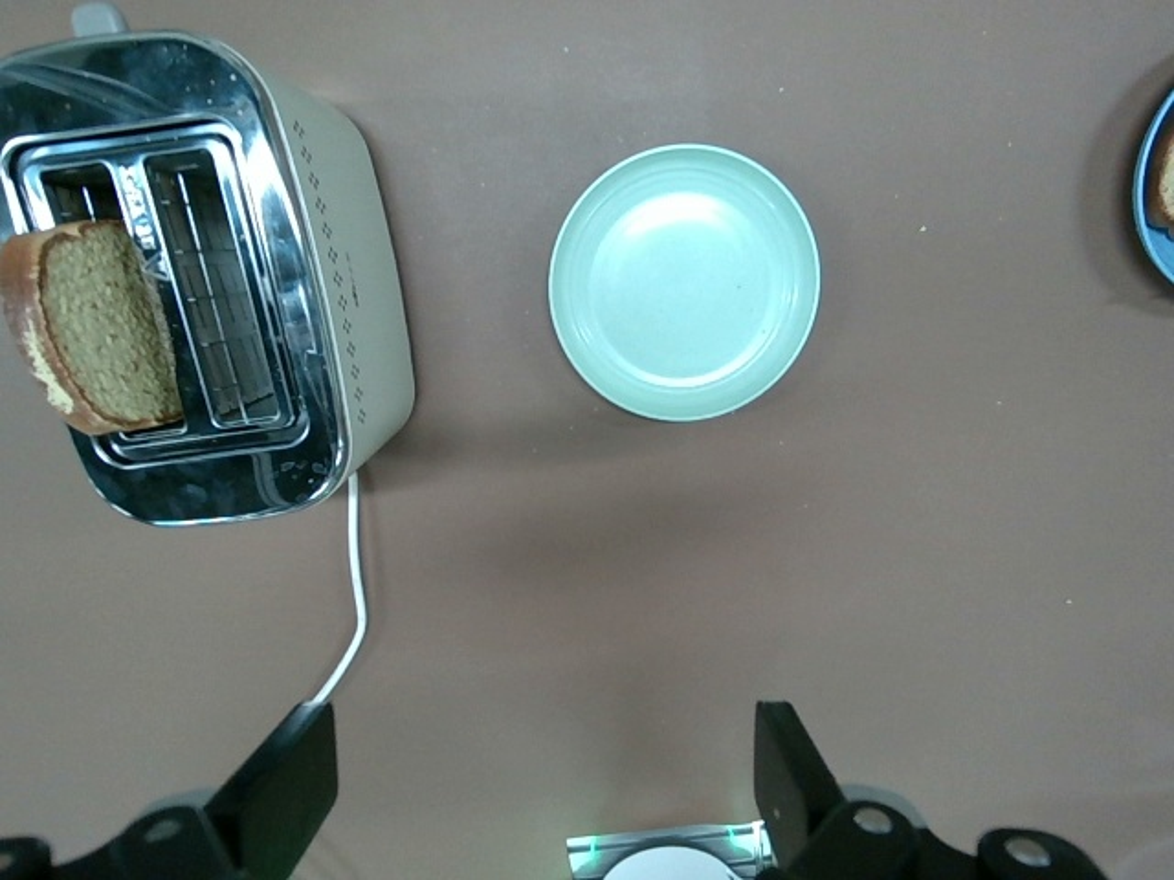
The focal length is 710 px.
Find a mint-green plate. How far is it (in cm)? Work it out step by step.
Position in the image: (686, 257)
Edge pixels: (684, 145), (684, 420)
Apparent size = 420 − 145 = 275 px
True size ≈ 19.9 cm
Depth = focal length × true size ÷ apparent size = 710 × 19.9 ÷ 275 = 51.4 cm
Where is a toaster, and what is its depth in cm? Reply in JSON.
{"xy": [243, 187], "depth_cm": 35.2}
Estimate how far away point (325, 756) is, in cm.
14.6
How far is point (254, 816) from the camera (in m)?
0.115
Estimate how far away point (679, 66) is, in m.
0.504
